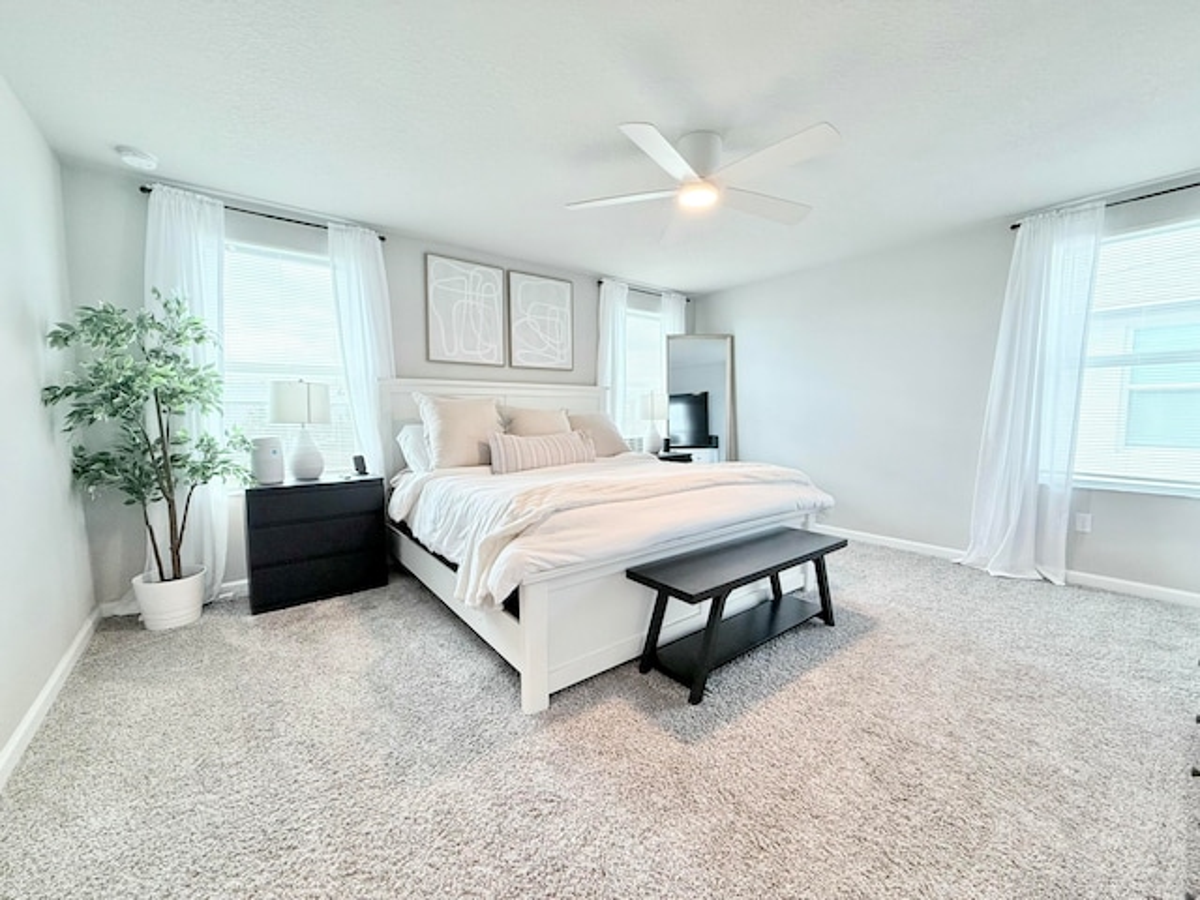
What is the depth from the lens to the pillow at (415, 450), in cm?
338.5
